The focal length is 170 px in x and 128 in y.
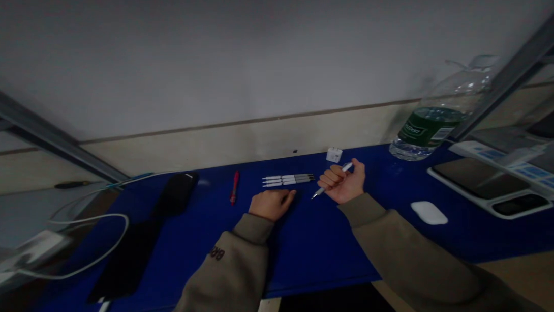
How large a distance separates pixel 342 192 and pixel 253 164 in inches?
12.00

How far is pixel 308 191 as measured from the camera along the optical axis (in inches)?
16.64

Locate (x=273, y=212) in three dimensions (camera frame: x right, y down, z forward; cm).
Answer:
(-0.7, 15.4, 34.7)

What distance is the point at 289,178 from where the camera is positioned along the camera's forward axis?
0.47 metres

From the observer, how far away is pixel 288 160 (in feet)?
1.90

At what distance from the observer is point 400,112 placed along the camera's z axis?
1.523ft

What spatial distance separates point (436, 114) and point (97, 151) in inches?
36.63

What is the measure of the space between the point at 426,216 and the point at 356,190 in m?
0.16

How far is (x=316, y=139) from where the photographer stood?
0.53 meters

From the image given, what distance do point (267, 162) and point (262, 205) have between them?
23.5cm

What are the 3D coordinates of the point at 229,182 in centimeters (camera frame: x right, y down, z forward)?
(-14.0, 10.2, 49.1)

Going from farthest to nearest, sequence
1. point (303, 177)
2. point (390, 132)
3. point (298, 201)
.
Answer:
point (390, 132)
point (303, 177)
point (298, 201)

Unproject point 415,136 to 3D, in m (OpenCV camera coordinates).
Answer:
(0.364, -0.068, 0.425)

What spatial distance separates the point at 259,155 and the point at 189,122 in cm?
23.7

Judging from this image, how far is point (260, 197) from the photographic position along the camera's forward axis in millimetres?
372

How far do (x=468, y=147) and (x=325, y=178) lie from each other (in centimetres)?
47.4

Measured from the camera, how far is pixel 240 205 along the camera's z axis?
1.391ft

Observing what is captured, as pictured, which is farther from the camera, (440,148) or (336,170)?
(440,148)

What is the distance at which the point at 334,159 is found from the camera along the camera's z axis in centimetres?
50.2

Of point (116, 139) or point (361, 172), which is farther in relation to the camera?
point (116, 139)

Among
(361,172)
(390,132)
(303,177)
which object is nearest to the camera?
(361,172)

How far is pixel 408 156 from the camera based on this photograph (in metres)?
0.49
